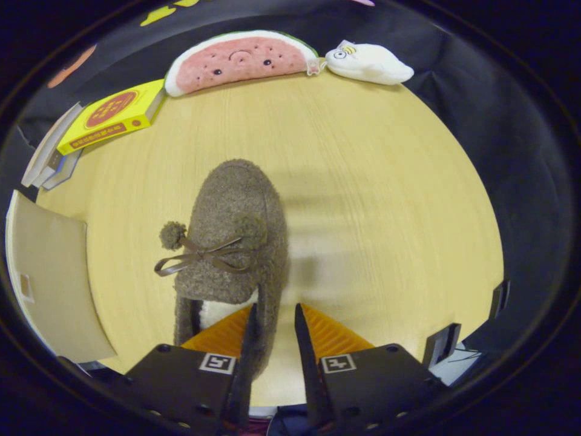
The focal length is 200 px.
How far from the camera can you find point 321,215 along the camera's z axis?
0.660 ft

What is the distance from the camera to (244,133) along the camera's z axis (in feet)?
0.791

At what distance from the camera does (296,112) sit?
26.2 cm

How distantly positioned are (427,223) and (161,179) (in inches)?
13.88

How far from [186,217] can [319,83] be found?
373mm

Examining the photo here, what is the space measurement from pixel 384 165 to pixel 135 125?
0.427 meters

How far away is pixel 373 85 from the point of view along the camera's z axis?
0.315 meters

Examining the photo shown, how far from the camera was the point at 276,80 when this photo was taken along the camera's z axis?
30.0 cm

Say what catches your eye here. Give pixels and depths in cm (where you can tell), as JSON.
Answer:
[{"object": "small pale label", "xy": [26, 288]}, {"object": "tabletop", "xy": [375, 200], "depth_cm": 21.4}]

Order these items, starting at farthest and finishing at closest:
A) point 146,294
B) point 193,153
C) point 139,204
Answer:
1. point 193,153
2. point 139,204
3. point 146,294

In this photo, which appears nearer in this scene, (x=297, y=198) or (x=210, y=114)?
(x=297, y=198)

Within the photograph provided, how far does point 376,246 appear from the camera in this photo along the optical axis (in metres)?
0.193

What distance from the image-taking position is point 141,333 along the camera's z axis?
13.7 centimetres

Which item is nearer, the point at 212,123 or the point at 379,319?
the point at 379,319

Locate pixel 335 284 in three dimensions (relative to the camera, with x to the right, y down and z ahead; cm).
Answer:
(4.4, 7.3, 17.5)

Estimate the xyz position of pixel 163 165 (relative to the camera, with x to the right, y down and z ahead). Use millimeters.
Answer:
(-174, -85, 216)

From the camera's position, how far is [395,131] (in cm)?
26.3

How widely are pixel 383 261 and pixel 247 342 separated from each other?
0.163m
